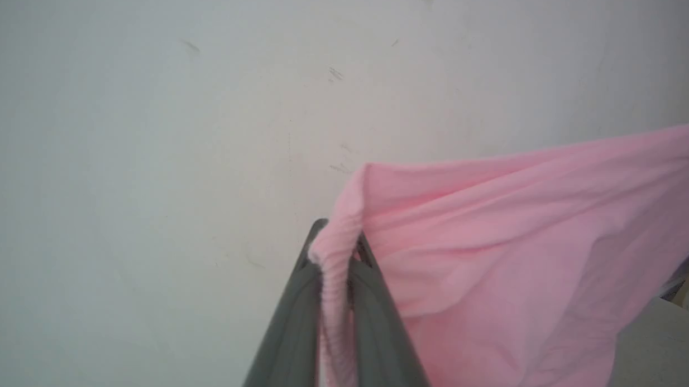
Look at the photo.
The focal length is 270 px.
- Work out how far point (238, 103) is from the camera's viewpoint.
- Somewhere near 28 cm.
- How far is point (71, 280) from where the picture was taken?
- Point (71, 280) sits about 28 cm away.
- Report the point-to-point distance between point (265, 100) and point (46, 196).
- I get 22 cm.
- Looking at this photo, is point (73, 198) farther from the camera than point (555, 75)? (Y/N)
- N
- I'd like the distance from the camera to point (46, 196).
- Approximately 24 cm.
